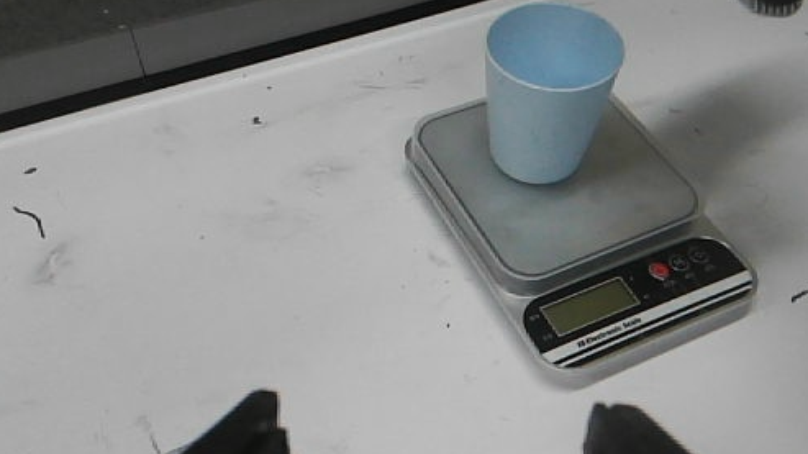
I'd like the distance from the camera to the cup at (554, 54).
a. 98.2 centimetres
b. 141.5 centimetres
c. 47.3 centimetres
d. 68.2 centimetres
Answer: c. 47.3 centimetres
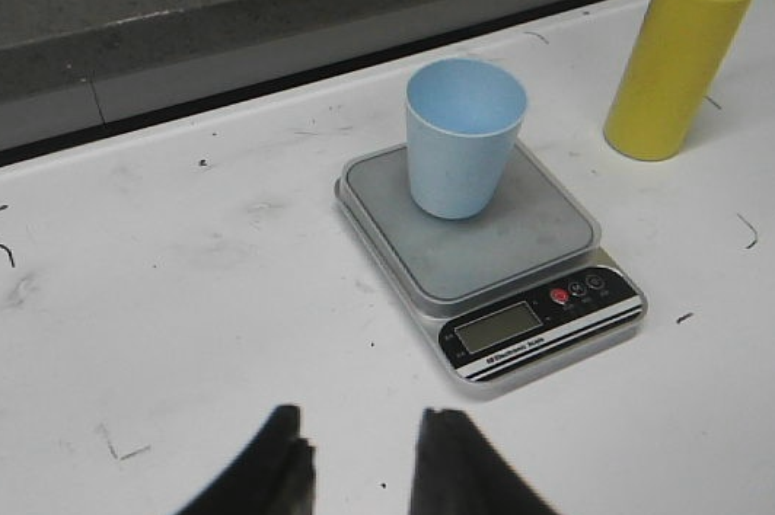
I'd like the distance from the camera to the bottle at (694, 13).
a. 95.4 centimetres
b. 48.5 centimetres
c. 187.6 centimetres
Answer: b. 48.5 centimetres
